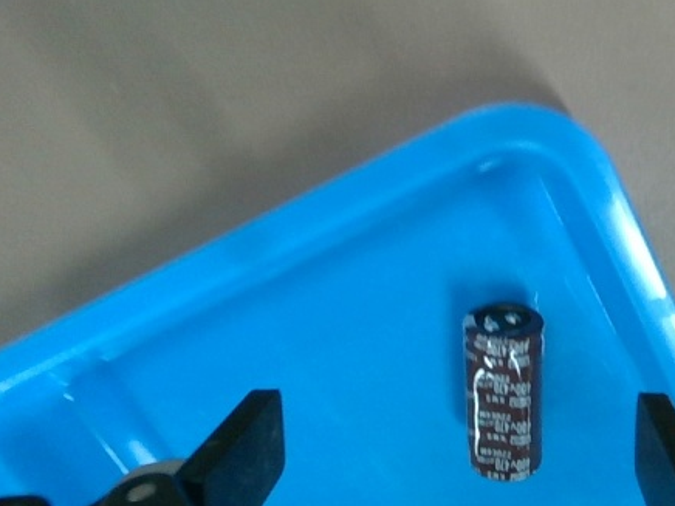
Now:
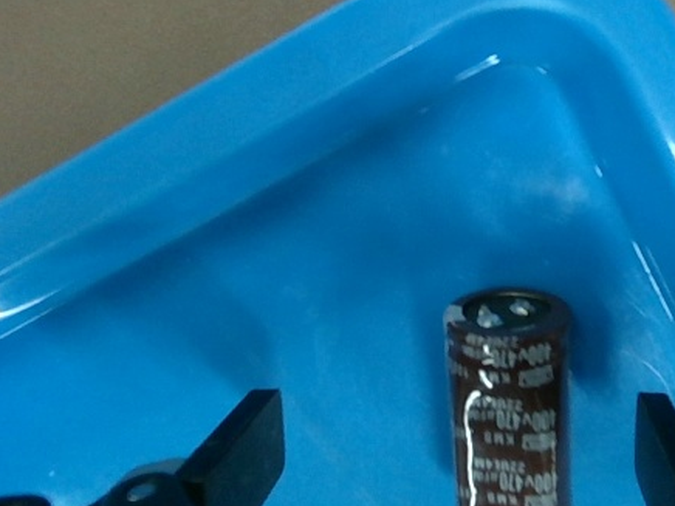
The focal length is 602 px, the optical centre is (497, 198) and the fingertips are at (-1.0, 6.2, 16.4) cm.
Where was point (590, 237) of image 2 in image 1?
[557, 271]
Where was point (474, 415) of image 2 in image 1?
[480, 385]
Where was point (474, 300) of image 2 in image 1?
[482, 312]
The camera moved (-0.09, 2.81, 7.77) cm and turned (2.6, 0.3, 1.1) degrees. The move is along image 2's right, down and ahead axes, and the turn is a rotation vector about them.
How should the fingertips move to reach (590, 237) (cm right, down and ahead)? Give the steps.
Same point in image 1: (557, 271)
Lens distortion: small
Without the rotation = (557, 271) rotated by (-2.6, -0.3, -1.1) degrees = (556, 298)
Shift in y = 298 - 237 = 61 px
Pixels from centre = 298 - 198 = 100 px
Depth = (focal length * move down - pixels from centre * move ahead) / shift = (602 * 2.81 - 100 * 7.77) / 61 = (1691.62 - 777) / 61 = 914.62 / 61 = 15.0 cm
Right of the camera = (x - centre x) * depth / focal length = (590 - 497) * 15.0 / 602 = 2.3 cm
Down from the camera = (y - centre y) * depth / focal length = (237 - 198) * 15.0 / 602 = 1.0 cm
From the fingertips = (right, down, depth) - fingertips = (2.3, 1.0, 15.0) - (-1.0, 6.2, 16.4) = (3.3, -5.2, -1.4) cm
Between the fingers? no
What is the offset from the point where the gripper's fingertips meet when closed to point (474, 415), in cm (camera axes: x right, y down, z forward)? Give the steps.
Same point in image 1: (480, 385)
Lens distortion: small
Without the rotation = (480, 385) rotated by (-2.6, -0.3, -1.1) degrees = (480, 416)
Shift in x = 480 - 474 = 6 px, too small to triangulate
Depth ~ 13.4 cm
Right of the camera = (x - centre x) * depth / focal length = (474 - 497) * 13.4 / 602 = -0.5 cm
Down from the camera = (y - centre y) * depth / focal length = (415 - 198) * 13.4 / 602 = 4.8 cm
From the fingertips = (right, down, depth) - fingertips = (-0.5, 4.8, 13.4) - (-1.0, 6.2, 16.4) = (0.5, -1.4, -3.0) cm
Between the fingers? maybe
